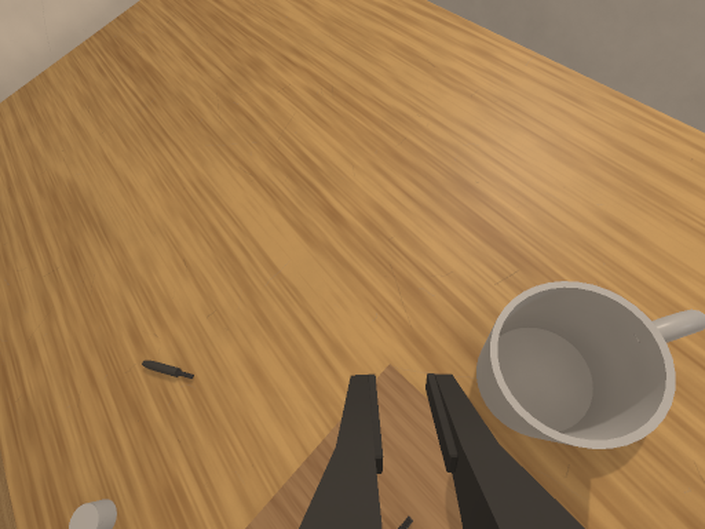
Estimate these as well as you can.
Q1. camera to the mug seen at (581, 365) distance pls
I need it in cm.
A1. That's 22 cm.

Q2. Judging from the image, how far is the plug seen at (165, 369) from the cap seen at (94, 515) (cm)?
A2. I'd say 10 cm.

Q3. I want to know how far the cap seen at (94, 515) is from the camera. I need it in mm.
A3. Roughly 240 mm.

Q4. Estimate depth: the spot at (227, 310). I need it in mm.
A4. Maybe 294 mm.

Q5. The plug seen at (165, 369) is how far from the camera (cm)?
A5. Its depth is about 28 cm.

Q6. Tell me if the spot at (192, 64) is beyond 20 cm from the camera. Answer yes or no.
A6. Yes.

